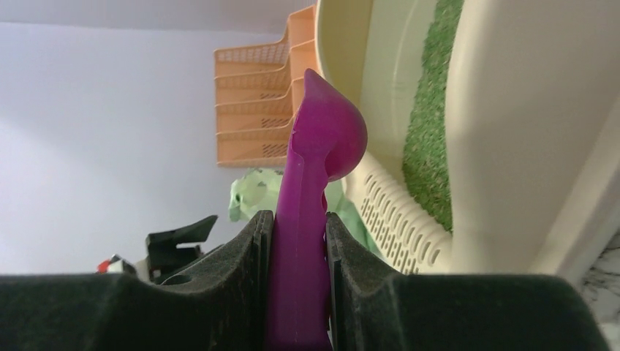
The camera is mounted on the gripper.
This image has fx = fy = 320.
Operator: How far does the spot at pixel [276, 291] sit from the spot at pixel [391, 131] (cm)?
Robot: Somewhere around 33.4 centimeters.
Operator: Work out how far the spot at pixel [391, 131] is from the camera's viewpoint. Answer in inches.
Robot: Roughly 15.9 inches from the viewpoint.
